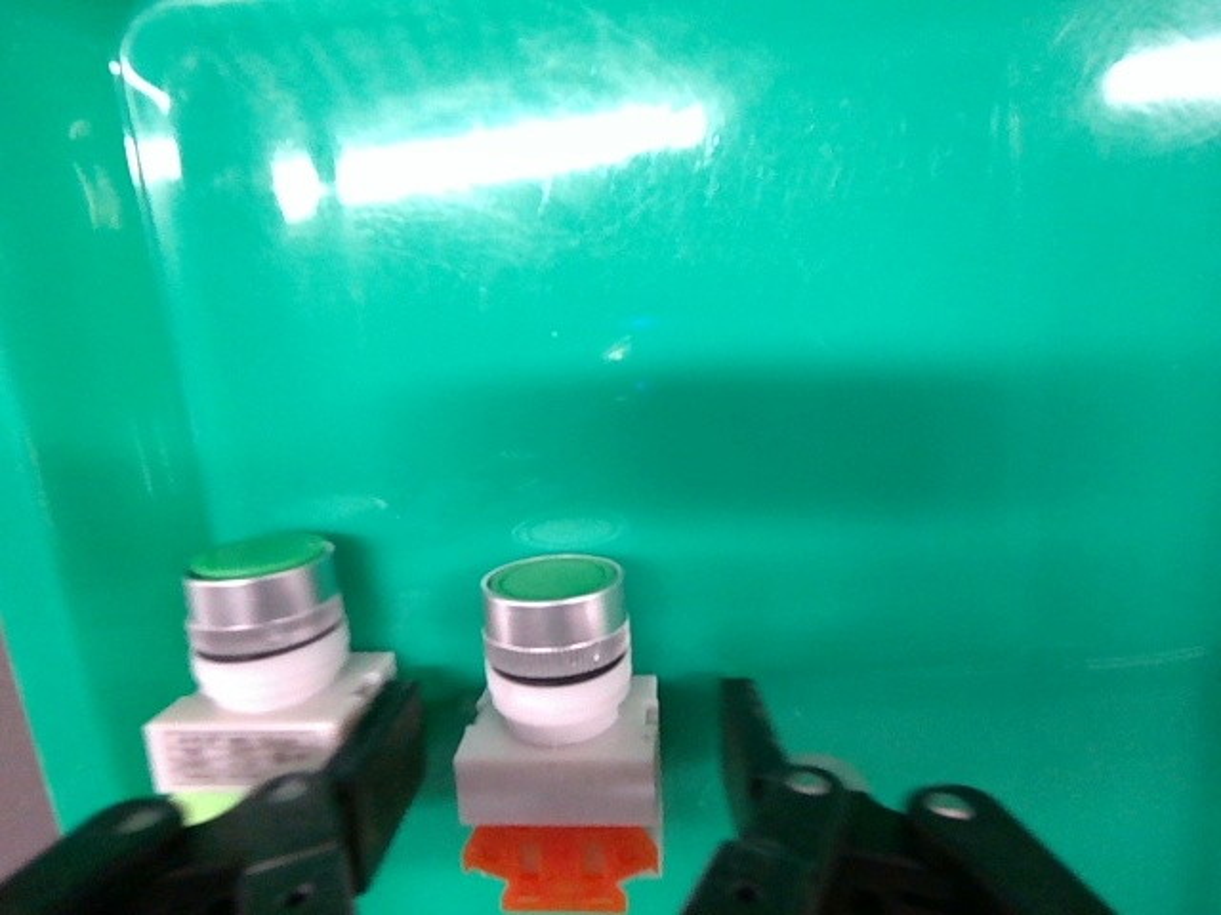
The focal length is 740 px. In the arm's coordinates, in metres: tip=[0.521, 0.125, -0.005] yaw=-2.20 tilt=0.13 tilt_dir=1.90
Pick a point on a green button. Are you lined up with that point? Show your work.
Green button: at (269, 553)
Where the gripper would land: (569, 744)
Gap right in the picture ≈ -0.054 m
Gap up in the picture ≈ 0.049 m
Picture right, in the arm's axes = (cos(yaw), sin(yaw)) = (cos(-2.20), sin(-2.20)) = (-0.589, -0.808)
Picture up, in the arm's axes = (-sin(yaw), cos(yaw)) = (0.808, -0.589)
Move = gap right * picture right + gap up * picture up = -0.054 * (-0.589, -0.808) + 0.049 * (0.808, -0.589) = (0.071, 0.015) m
Target = tip + move = (0.521, 0.125) + (0.071, 0.015) = (0.592, 0.140) m
Length of the move = sqrt(0.071^2 + 0.015^2) = 0.073 m
Lined up (within 0.02 m)? 0.073 >= 0.02, so no
